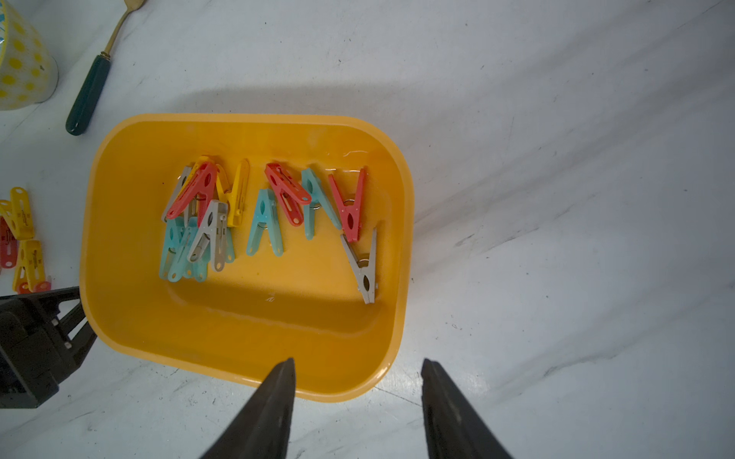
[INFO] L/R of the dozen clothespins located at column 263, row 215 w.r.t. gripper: left
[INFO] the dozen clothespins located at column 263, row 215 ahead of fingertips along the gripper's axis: 0.142 meters
